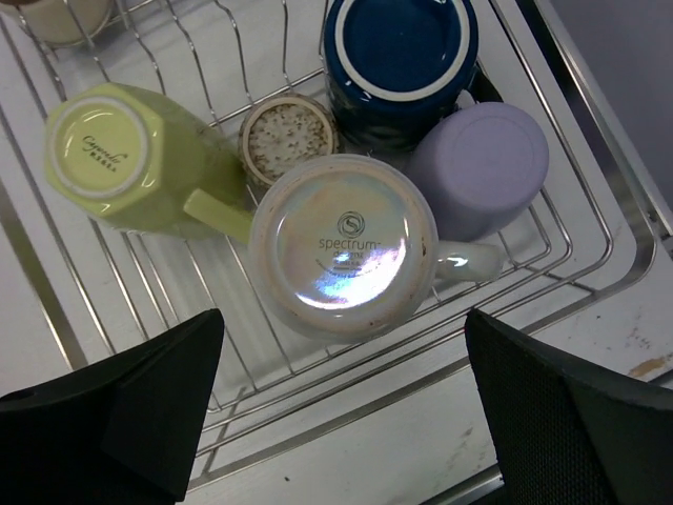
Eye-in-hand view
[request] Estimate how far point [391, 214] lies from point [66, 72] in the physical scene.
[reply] 12.7 inches
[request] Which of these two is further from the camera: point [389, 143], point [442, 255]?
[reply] point [389, 143]
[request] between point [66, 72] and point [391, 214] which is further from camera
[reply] point [66, 72]
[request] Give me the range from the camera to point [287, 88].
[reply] 12.8 inches
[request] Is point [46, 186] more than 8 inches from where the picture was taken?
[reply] yes
